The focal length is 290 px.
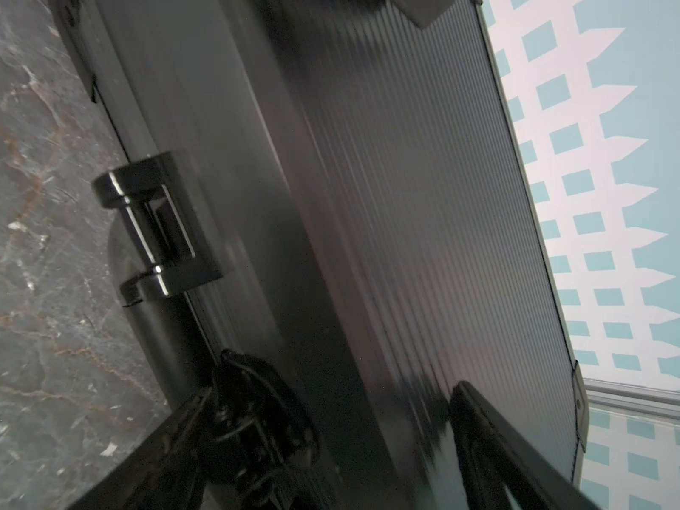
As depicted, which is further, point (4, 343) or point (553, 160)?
point (553, 160)

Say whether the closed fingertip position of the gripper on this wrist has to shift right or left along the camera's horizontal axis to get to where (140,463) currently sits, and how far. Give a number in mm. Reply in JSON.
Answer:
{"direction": "left", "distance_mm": 42}

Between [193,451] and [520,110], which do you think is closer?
[193,451]

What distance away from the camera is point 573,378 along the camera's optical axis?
216mm

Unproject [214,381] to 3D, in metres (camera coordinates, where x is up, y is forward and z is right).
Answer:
(-0.037, 0.090, -0.040)

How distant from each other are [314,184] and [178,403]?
88mm

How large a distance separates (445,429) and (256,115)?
10.2 centimetres

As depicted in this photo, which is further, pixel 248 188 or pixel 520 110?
pixel 520 110

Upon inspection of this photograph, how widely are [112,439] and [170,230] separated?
0.309 feet

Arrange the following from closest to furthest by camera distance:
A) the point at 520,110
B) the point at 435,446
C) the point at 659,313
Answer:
1. the point at 435,446
2. the point at 520,110
3. the point at 659,313

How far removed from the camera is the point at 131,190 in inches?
2.84

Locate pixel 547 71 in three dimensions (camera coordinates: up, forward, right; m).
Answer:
(0.219, 0.369, 0.263)

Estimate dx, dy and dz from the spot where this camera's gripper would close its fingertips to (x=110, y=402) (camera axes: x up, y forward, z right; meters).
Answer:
(-0.008, 0.018, -0.091)

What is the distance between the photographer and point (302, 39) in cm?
7.3

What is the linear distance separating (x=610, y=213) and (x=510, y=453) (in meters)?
0.481

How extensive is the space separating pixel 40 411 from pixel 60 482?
0.026 metres

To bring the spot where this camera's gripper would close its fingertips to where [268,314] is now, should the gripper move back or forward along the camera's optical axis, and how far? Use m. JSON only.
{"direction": "back", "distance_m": 0.026}

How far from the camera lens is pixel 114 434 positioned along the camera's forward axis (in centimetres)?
11.4

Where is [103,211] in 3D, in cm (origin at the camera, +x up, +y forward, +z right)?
(1.8, 11.9, -10.2)

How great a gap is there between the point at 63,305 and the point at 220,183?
0.310 feet

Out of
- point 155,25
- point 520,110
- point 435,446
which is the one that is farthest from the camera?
point 520,110

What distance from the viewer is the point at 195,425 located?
8.2cm

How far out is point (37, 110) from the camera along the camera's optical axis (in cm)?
10.8

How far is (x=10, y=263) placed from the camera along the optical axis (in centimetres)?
9.9

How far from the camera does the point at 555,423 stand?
0.179 meters

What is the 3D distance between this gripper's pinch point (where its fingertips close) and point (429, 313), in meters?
0.045

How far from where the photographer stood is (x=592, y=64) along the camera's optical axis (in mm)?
343
